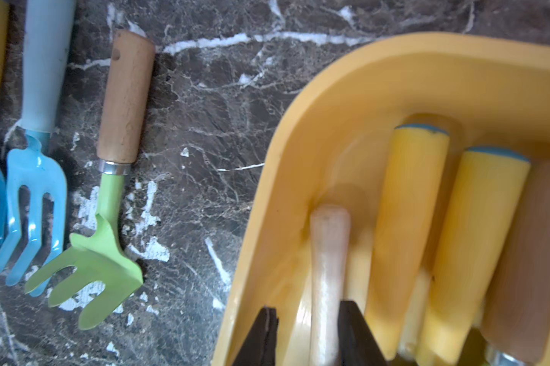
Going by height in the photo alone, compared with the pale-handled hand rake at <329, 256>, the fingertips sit lower.
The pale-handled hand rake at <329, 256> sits 5 inches from the camera.
